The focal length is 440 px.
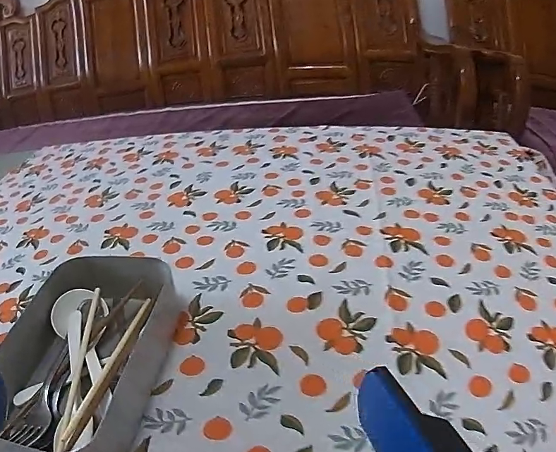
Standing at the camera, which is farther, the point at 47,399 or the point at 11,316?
the point at 11,316

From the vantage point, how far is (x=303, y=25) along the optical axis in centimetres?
131.8

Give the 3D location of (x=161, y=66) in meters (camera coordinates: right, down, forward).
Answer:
(-0.387, -0.565, 1.414)

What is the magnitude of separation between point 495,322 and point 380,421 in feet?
1.019

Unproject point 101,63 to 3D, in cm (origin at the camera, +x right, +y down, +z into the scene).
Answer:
(-62.4, -61.8, 143.6)

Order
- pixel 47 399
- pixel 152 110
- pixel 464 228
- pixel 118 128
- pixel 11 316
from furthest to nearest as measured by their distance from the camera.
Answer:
pixel 152 110
pixel 118 128
pixel 464 228
pixel 11 316
pixel 47 399

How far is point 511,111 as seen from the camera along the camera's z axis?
810 millimetres

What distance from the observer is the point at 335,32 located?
1306 mm

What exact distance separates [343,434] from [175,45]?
1405 mm

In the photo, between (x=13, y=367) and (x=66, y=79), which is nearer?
(x=13, y=367)

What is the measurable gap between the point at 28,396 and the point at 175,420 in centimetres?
12.9

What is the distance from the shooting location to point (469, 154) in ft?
2.202

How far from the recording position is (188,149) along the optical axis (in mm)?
754

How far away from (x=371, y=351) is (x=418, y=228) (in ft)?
0.659

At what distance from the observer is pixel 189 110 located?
135.7 centimetres

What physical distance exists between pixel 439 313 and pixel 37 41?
68.15 inches

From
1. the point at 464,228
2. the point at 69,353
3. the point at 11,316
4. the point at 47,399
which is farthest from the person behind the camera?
the point at 464,228

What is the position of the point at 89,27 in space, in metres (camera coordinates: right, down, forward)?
(-0.664, -0.761, 1.398)

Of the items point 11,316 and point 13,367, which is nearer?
point 13,367

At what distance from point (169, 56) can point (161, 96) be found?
151 mm

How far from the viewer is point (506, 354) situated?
0.327 m

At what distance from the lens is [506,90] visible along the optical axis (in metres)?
0.895

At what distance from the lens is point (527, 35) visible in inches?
46.77
